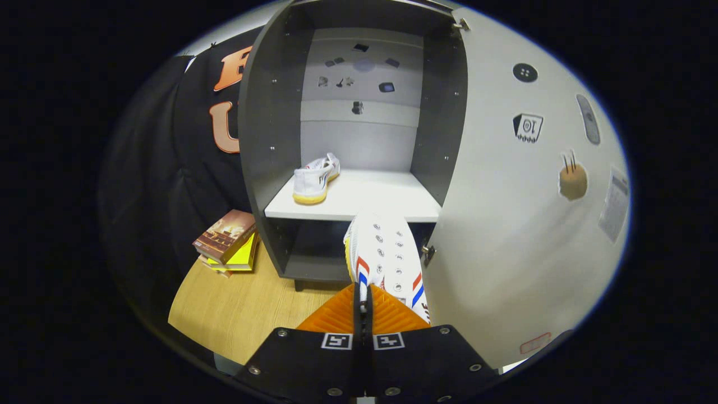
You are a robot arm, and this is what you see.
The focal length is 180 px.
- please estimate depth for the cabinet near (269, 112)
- Along the camera's viewing axis, the cabinet near (269, 112) is 0.27 meters out.
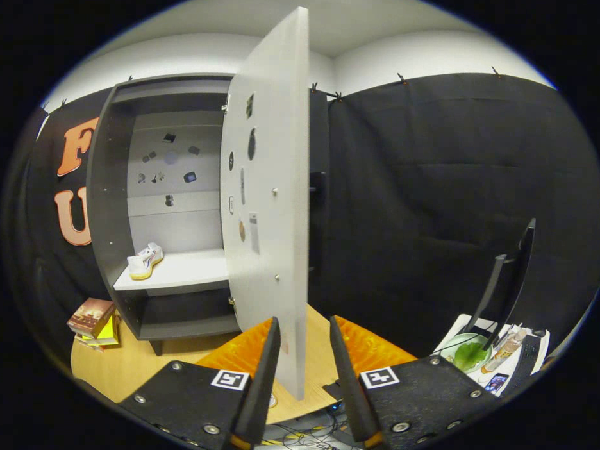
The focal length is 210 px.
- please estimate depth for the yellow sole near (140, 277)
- Along the camera's viewing axis, the yellow sole near (140, 277) is 0.42 meters out.
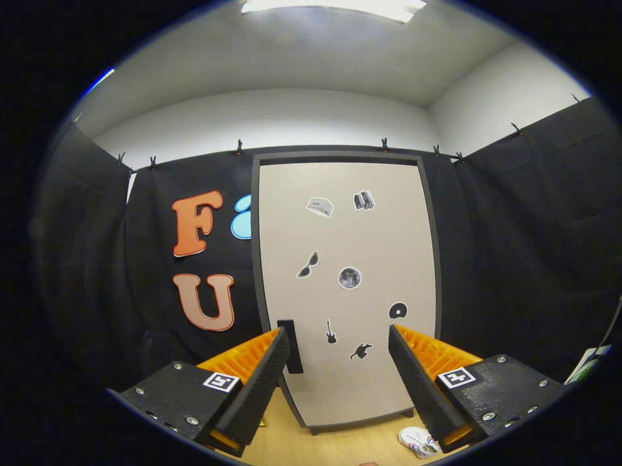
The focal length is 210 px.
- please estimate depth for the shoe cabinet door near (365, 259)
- Along the camera's viewing axis, the shoe cabinet door near (365, 259) is 0.40 meters out.
